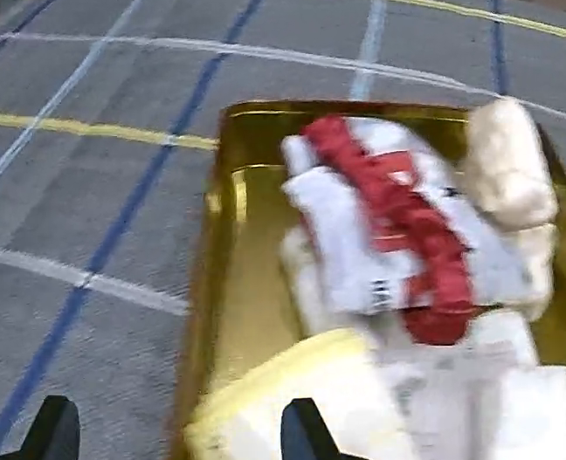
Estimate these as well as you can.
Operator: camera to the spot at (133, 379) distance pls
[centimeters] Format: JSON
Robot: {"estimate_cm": 22.2}
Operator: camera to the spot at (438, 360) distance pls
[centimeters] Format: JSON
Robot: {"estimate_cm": 19.0}
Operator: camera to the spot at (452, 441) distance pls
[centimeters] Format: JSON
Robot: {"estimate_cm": 17.1}
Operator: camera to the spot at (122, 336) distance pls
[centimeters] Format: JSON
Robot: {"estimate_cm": 23.6}
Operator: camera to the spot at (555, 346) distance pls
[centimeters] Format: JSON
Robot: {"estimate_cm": 22.9}
